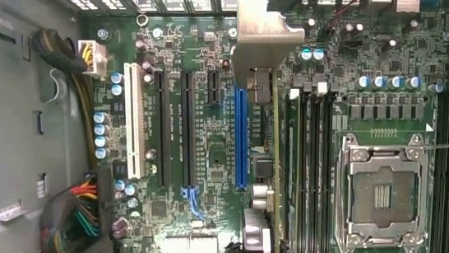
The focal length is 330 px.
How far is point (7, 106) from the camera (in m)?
0.168
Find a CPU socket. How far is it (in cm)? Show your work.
Pixel: (381, 184)
Edge pixels: (380, 246), (381, 145)
Apparent size = sqrt((381 - 380)^2 + (246 - 145)^2) = 101 px
Physical size: about 8.3 cm
Distance from the camera = focal length * physical size / apparent size = 330 * 8.3 / 101 = 27.1 cm
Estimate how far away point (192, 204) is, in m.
0.245
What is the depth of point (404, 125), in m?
0.261
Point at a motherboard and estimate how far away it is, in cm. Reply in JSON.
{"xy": [381, 88], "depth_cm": 25.6}
